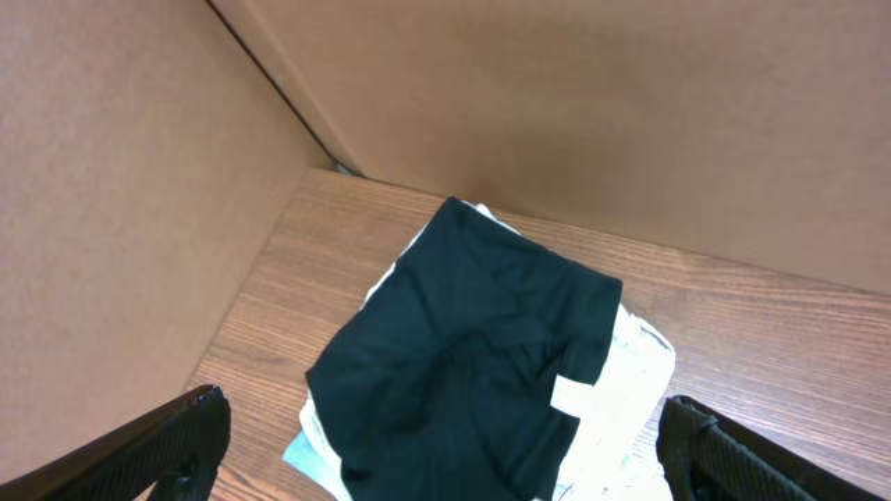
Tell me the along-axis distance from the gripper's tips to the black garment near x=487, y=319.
That'd be 255 mm.
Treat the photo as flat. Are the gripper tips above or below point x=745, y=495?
The gripper tips appear above point x=745, y=495 in the photo.
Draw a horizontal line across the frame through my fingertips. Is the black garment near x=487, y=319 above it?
Yes.
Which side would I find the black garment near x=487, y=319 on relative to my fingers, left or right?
Right, judging by the image.
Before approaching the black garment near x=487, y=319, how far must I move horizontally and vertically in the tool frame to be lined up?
Go 35 mm to the right and 153 mm down.
